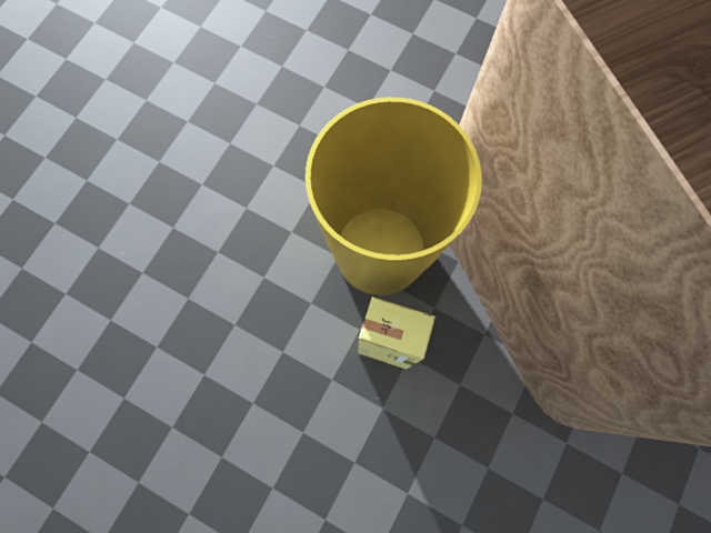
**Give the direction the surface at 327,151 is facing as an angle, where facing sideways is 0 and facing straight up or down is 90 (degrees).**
3°.

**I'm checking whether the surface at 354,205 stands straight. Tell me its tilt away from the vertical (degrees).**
5°.

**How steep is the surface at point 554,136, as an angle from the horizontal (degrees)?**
90°.

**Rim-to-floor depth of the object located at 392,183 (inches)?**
4.2 inches.

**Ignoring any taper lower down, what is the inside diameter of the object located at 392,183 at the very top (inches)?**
2.7 inches.

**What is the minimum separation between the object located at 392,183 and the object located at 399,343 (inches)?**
0.4 inches.

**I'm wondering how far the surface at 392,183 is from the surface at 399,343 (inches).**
4.0 inches.

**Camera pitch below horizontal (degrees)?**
75°.

